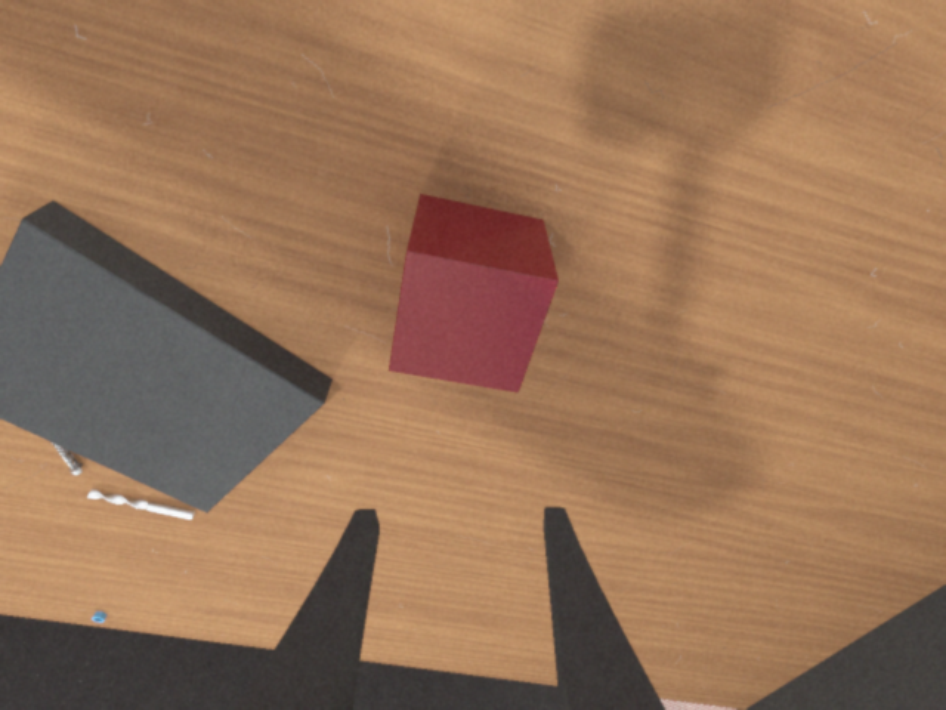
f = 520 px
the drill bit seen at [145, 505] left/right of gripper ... left
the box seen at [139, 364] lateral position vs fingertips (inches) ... left 6.6
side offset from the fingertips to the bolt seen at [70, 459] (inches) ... left 10.0
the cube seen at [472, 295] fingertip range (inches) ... 3.4
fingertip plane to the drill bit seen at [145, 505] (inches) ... 5.2
